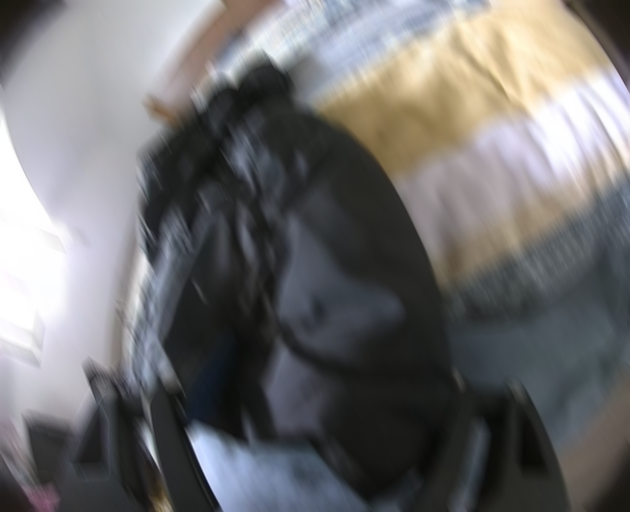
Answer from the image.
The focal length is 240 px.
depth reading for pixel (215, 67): 124.8 centimeters
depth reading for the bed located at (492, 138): 10.1 centimeters
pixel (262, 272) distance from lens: 11.8 centimeters
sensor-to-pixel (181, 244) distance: 20.6 centimeters
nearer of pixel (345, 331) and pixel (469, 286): pixel (345, 331)
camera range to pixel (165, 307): 18.8 centimeters
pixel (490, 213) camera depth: 10.0 centimeters
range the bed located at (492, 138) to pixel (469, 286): 9.3 centimeters
